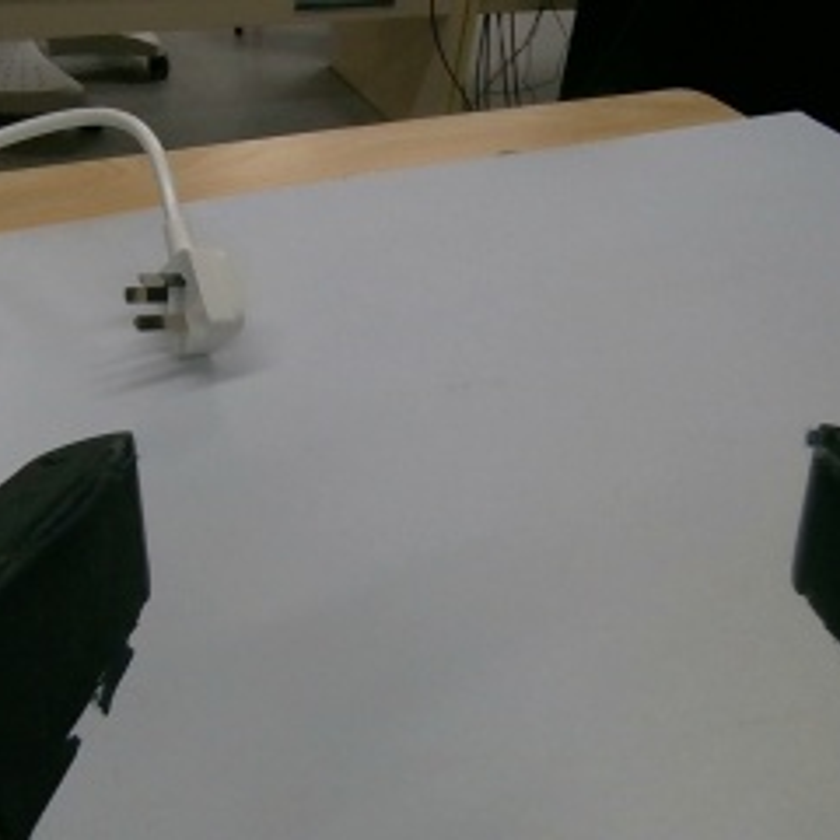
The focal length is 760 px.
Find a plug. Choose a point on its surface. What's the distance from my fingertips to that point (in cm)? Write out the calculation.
Where the fingertips would meet: pixel (453, 470), depth ≈ 11.4 cm
Plug: pixel (194, 288), depth ≈ 28.9 cm
Forward = object depth - fingertip depth = 28.9 - 11.4 = 17.5 cm
Right of the fingertips ≈ -8.4 cm
Down from the fingertips ≈ -5.8 cm
Total distance = √(forward² + right² + down²) = √(17.5² + (-8.4)² + (-5.8)²) = 20.3 cm
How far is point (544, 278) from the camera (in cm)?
38.7
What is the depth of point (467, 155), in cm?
51.6
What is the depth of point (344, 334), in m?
0.337
